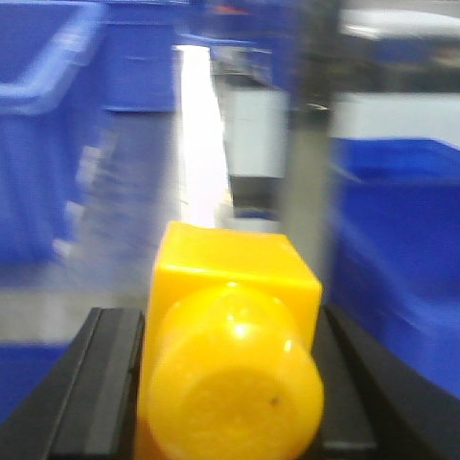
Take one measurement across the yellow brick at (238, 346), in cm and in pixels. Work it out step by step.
Physical size ≈ 3.3 cm
Edges: (143, 340), (312, 352)
Size in the image = √((312 − 143)² + (352 − 340)²) = 169 px
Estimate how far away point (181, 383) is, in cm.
7.8
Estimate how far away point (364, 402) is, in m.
0.09
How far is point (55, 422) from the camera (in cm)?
7.5
